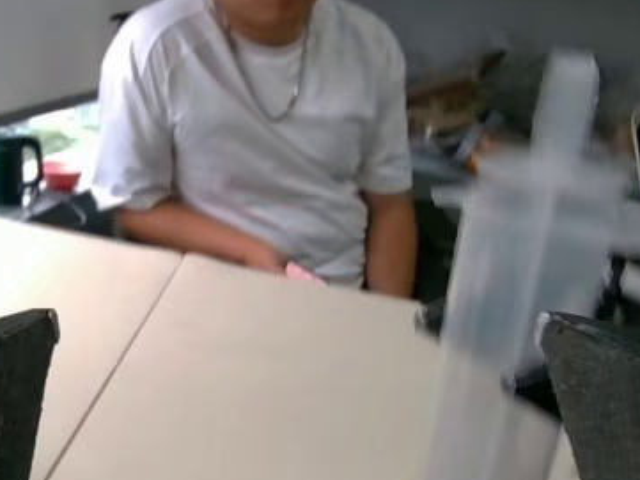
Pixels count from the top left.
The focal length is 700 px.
> How much farther away does the spot at <366, 192> sit than the spot at <165, 92>? Answer in millimeters. Just the number.
158
> How much farther away does the spot at <277, 250> sit than the spot at <584, 100>? Answer in millimeters. Just the number.
814
> How much farther away does the spot at <320, 13> sit than the spot at <577, 227>? Answer in millimeters. Just the number.
787
> How far apart, point to point, are the spot at <474, 344> and the spot at <584, 100>? Answer in millimeters. Just the number.
71
